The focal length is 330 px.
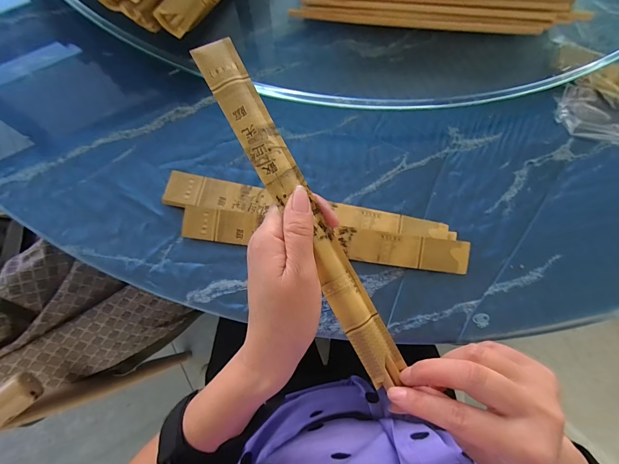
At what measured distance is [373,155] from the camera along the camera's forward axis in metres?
0.342

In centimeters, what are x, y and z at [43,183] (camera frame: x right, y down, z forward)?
(-25.6, -4.7, 32.1)

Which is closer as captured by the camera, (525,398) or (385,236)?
(525,398)

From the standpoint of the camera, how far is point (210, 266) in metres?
0.311

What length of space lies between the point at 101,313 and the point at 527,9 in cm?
65.8

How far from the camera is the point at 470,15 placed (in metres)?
0.343

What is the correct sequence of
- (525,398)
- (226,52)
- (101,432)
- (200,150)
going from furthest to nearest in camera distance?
(101,432) > (200,150) > (226,52) > (525,398)

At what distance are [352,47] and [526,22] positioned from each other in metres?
0.175

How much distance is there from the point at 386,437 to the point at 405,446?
0.073 ft

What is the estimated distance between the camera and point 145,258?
30.8 centimetres

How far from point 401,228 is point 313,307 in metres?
0.140

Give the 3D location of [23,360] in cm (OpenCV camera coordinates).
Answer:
(-39.2, 17.7, 45.6)

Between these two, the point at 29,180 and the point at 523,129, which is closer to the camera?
the point at 29,180

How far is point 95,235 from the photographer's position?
12.16 inches

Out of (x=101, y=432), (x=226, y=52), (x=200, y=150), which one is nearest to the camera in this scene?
(x=226, y=52)

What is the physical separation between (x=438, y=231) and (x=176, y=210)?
0.249 metres

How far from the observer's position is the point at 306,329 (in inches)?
8.20

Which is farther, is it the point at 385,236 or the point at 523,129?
the point at 523,129

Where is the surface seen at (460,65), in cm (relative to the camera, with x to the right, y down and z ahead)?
(17.2, -19.0, 38.0)

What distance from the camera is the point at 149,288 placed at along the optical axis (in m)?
0.302

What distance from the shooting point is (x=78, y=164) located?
0.330 metres

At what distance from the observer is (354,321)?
0.228m

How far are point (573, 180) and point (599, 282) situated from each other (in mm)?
104
